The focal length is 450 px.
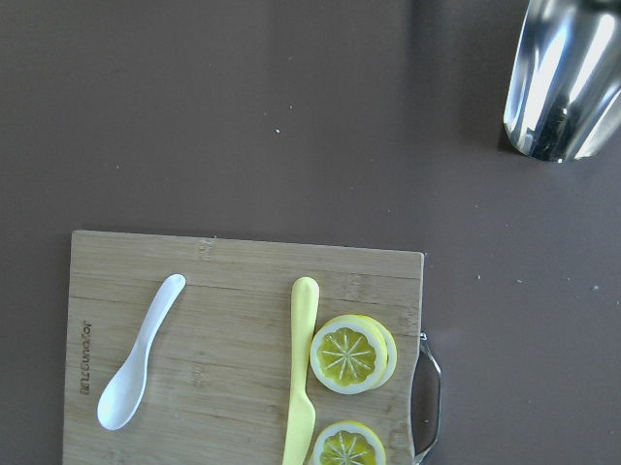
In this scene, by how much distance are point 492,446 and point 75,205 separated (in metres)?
0.435

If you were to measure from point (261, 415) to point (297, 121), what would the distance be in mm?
252

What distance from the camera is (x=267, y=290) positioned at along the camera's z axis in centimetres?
37.7

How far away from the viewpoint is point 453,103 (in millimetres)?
355

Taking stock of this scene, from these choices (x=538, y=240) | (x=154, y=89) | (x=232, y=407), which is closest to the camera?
(x=538, y=240)

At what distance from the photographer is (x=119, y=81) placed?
17.20 inches

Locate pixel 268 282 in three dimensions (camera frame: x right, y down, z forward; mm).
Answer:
(-36, 43, 377)

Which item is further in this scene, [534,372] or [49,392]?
[49,392]

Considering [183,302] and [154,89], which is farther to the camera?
[154,89]

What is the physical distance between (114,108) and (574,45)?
39.6 cm

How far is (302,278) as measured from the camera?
1.189 feet

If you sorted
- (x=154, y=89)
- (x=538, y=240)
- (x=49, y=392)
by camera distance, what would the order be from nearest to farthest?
1. (x=538, y=240)
2. (x=154, y=89)
3. (x=49, y=392)

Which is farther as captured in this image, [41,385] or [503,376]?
[41,385]

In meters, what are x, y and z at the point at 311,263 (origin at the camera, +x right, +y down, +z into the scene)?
(0.000, 0.026, 0.368)

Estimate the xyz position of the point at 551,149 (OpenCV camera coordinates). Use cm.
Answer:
(17.4, -5.9, 32.5)

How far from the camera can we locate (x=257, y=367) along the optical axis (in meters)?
0.378

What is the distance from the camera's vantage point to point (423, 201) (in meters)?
0.361

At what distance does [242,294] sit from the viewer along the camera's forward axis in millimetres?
383

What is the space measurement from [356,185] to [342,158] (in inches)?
1.04

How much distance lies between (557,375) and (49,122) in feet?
1.700

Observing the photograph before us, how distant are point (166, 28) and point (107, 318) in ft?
0.913

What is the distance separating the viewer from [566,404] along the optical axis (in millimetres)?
333

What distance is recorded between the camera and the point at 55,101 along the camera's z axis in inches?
17.96
